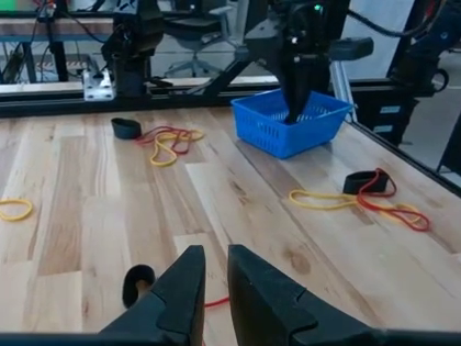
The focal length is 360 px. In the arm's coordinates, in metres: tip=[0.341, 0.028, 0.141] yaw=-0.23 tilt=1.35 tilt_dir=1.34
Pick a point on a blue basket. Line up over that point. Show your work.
Blue basket: at (283, 138)
Where the gripper would land: below the picture
Gap right in the picture ≈ 0.120 m
Gap up in the picture ≈ 0.361 m
Picture right, in the arm's axes = (cos(yaw), sin(yaw)) = (cos(-0.23), sin(-0.23)) = (0.974, -0.228)
Picture up, in the arm's axes = (-sin(yaw), cos(yaw)) = (0.228, 0.974)
Move = gap right * picture right + gap up * picture up = 0.120 * (0.974, -0.228) + 0.361 * (0.228, 0.974) = (0.199, 0.324) m
New position = tip + move = (0.341, 0.028) + (0.199, 0.324) = (0.540, 0.352) m
Length of the move = sqrt(0.199^2 + 0.324^2) = 0.380 m
Lined up to begin with (within 0.02 m)? 0.380 >= 0.02, so no
